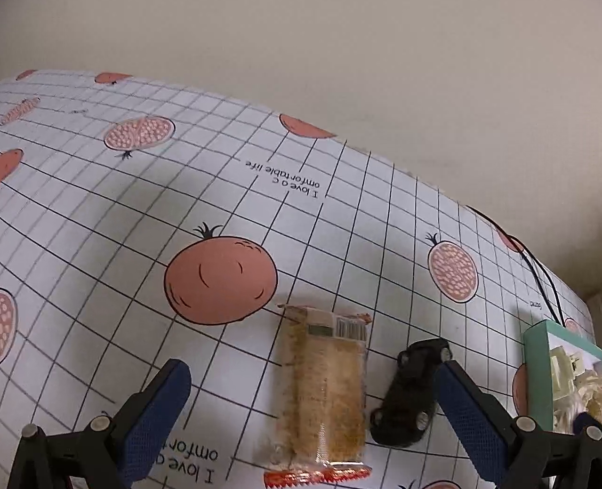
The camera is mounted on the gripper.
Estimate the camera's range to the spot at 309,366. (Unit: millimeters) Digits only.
132

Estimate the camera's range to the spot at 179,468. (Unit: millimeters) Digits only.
102

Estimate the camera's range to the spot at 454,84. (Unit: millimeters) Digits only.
276

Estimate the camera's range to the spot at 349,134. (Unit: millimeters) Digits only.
372

